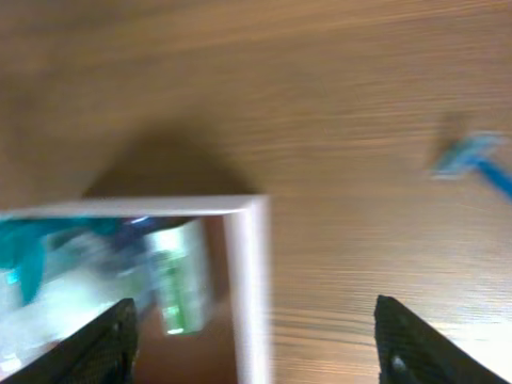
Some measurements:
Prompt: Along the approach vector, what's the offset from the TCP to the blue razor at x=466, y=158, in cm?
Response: Around 18.5 cm to go.

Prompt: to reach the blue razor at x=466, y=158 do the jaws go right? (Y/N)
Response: Y

